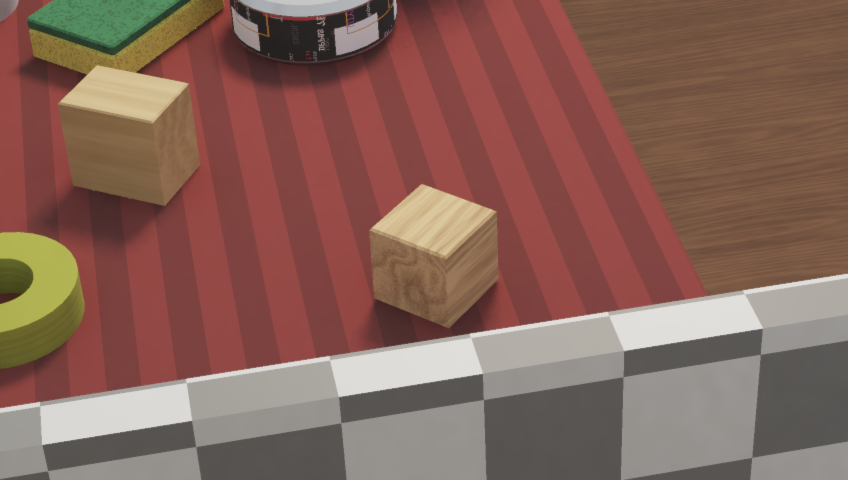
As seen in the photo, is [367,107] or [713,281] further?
[713,281]

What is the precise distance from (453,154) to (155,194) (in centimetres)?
14.0

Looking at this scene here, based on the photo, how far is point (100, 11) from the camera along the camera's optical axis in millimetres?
971

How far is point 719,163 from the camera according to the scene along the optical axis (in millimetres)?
2020

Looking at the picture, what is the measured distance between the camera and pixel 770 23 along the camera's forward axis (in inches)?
88.18

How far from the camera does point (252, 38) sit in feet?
3.17

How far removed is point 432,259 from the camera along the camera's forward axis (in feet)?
2.56

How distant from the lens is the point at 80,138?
0.87 metres

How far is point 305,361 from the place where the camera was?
2.016 ft

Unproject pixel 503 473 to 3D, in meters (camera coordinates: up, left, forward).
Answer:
(-0.077, -0.026, 0.634)

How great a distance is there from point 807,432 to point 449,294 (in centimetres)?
18.6

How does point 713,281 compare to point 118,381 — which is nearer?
point 118,381

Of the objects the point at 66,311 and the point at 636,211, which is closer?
the point at 66,311

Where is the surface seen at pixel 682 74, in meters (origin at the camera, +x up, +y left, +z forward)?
(0.186, -0.291, 2.161)

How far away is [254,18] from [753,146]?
1.17 meters

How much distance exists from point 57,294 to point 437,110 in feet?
0.73

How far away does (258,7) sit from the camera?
0.95 m
